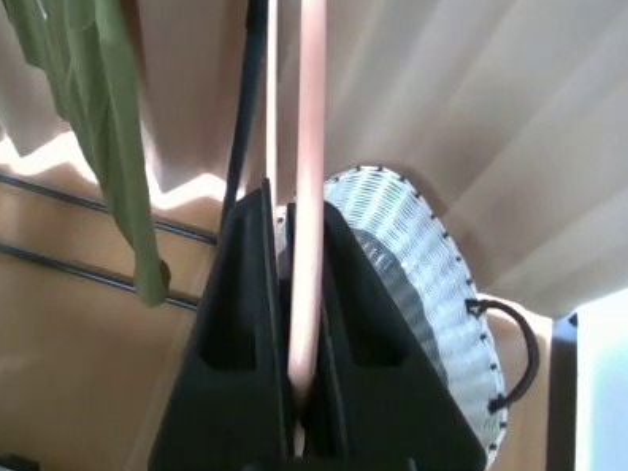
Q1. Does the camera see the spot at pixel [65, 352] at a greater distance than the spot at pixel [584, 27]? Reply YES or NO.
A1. YES

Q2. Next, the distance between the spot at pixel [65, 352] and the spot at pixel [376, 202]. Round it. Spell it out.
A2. seventy-two centimetres

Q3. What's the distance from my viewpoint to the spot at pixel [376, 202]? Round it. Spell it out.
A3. eighty-nine centimetres

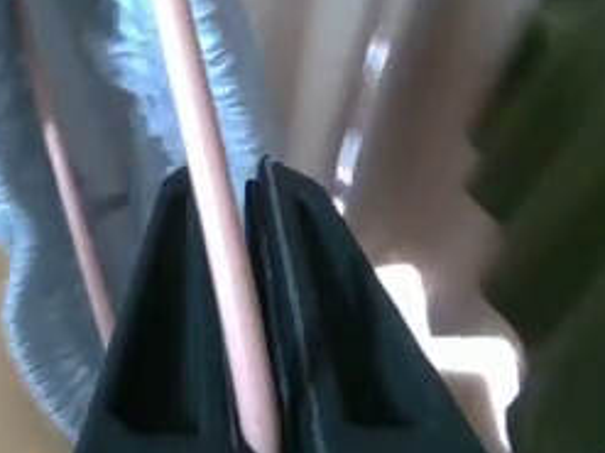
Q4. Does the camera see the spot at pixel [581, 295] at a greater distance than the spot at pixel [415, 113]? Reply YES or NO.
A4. NO

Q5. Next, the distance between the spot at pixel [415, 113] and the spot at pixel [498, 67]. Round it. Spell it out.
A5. nineteen centimetres

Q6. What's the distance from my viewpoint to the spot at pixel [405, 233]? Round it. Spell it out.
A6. one hundred seventeen centimetres

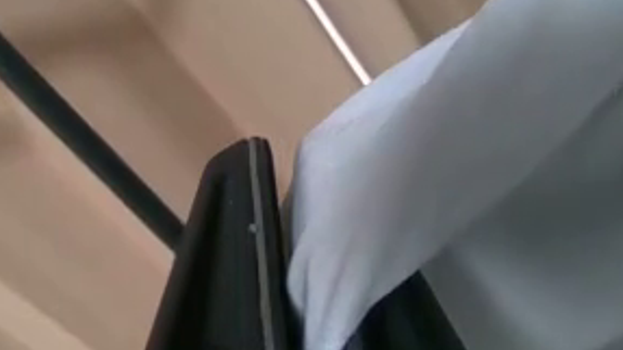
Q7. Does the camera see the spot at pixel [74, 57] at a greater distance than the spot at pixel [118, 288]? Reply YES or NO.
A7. NO

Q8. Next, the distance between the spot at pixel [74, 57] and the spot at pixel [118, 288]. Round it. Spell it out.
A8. twenty-nine centimetres

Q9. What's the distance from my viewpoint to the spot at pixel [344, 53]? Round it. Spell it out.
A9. sixty-five centimetres

